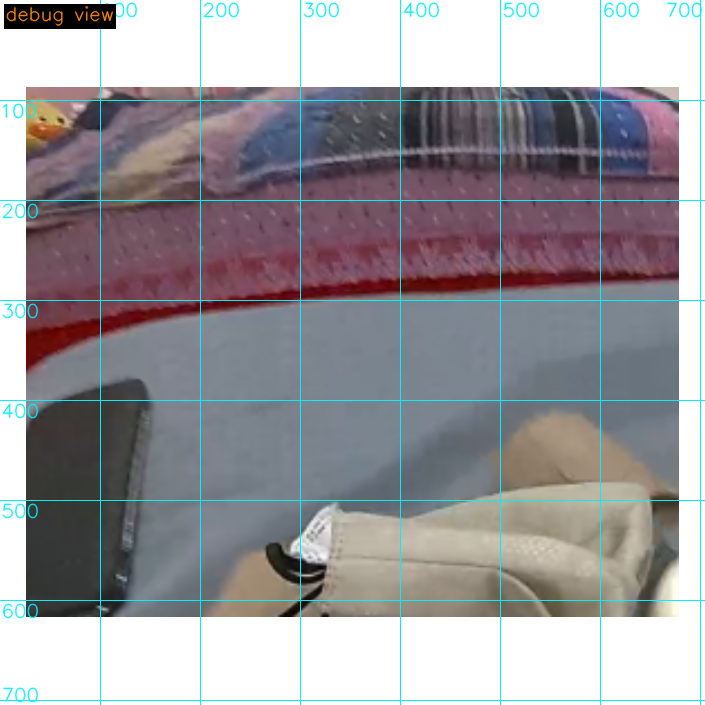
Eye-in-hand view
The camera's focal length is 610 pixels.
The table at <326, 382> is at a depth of 31 centimetres.
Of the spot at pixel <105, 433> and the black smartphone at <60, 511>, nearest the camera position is the black smartphone at <60, 511>.
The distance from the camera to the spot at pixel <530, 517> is 11 centimetres.
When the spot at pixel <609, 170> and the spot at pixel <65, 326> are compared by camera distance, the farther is the spot at pixel <65, 326>.
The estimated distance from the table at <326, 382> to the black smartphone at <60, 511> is 15 centimetres.
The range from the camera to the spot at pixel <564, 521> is 11 centimetres.
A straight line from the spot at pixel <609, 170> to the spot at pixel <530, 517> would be 104 centimetres long.
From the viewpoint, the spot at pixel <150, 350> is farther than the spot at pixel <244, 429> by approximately 8 centimetres.
